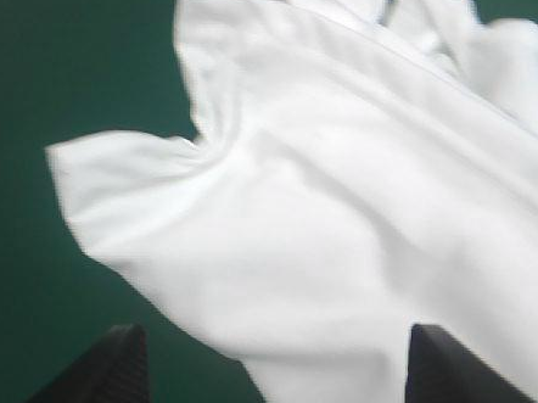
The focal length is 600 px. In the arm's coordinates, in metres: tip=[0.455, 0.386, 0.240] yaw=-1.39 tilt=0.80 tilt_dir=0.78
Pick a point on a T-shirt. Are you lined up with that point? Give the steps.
T-shirt: pixel (364, 212)
Spot straight below the gripper: (438, 377)
Offset right in the image ~ -0.030 m
Offset up in the image ~ 0.071 m
Image right, in the arm's axes = (cos(yaw), sin(yaw)) = (cos(-1.39), sin(-1.39)) = (0.180, -0.984)
Image up, in the arm's axes = (-sin(yaw), cos(yaw)) = (0.984, 0.180)
Move = offset right * image right + offset up * image up = -0.030 * (0.180, -0.984) + 0.071 * (0.984, 0.180) = (0.064, 0.042) m
Target = tip + move = (0.455, 0.386) + (0.064, 0.042) = (0.519, 0.428) m
Distance to move = sqrt(0.064**2 + 0.042**2) = 0.077 m
Lined up (within 0.02 m)? 0.077 >= 0.02, so no
